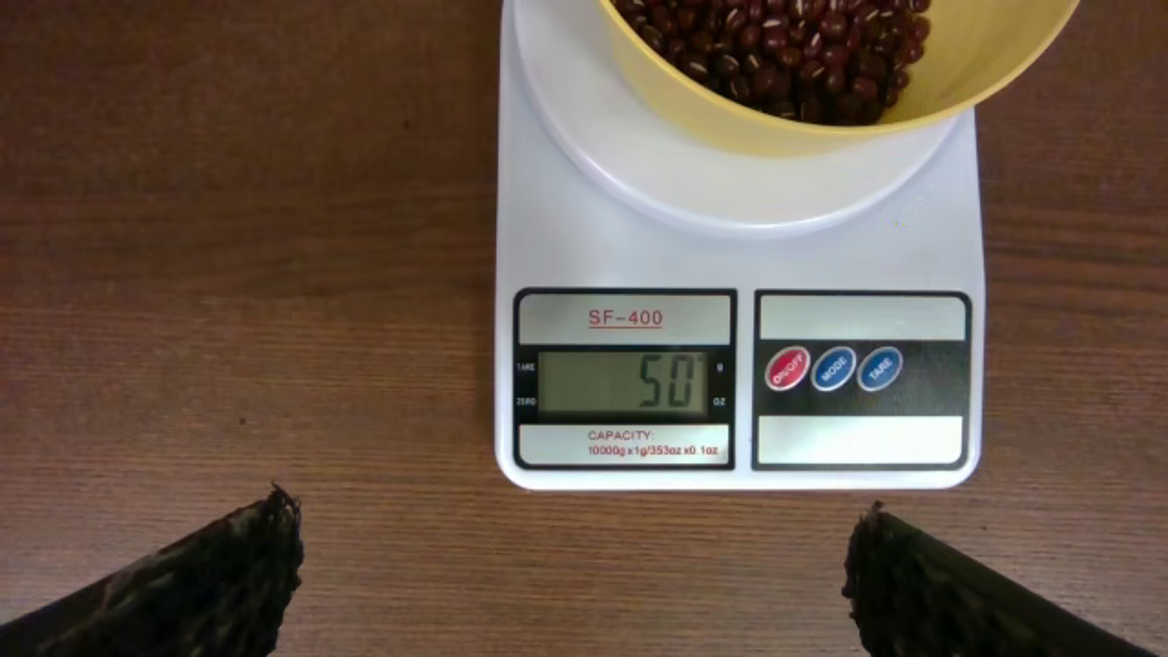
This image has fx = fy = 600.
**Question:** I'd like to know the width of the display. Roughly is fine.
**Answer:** 2 centimeters

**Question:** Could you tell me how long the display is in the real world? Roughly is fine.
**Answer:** 5 centimeters

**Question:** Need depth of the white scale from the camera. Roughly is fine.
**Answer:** 18 centimeters

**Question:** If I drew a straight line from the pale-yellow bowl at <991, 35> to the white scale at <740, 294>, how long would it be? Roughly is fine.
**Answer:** 9 centimeters

